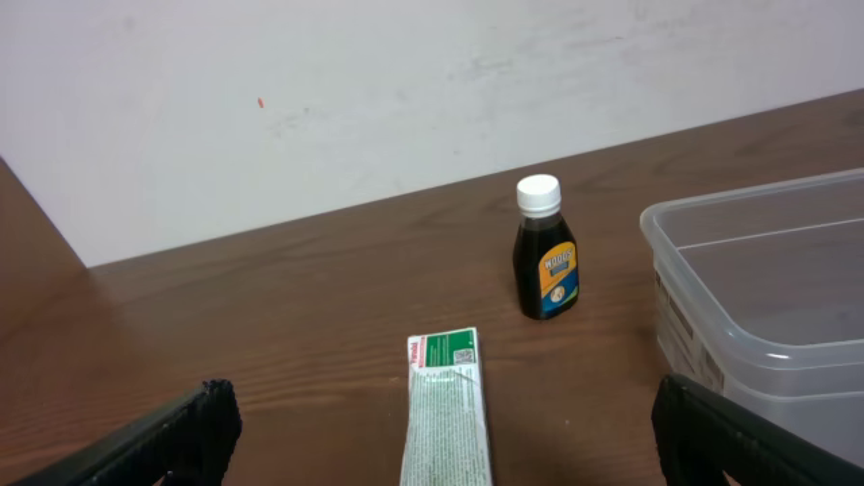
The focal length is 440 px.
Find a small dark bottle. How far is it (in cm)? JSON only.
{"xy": [544, 251], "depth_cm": 31.8}
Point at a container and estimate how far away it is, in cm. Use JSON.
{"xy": [758, 247], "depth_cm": 28.0}
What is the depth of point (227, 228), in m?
0.64
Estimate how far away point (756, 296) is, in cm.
30.3
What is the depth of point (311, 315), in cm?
42.8
